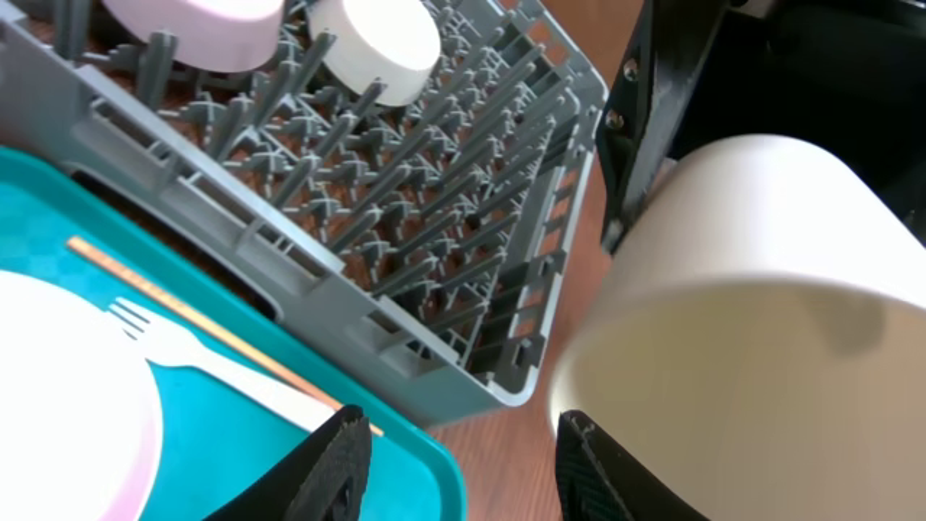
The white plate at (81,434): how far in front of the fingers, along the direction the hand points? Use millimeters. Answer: 111 mm.
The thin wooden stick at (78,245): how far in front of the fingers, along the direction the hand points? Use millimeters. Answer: 181 mm.
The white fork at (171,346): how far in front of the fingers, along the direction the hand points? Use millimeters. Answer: 164 mm.
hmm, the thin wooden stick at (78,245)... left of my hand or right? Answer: Left.
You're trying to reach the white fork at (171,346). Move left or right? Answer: Left.
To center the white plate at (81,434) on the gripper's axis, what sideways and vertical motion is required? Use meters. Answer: 0.203 m to the left; 0.120 m down.
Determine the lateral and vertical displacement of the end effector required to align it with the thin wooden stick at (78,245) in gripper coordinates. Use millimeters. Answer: 228 mm to the left; 41 mm down.
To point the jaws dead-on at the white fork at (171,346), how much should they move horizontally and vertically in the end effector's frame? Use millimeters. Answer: 179 mm to the left; 101 mm down.
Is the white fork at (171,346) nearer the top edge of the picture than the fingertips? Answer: Yes.
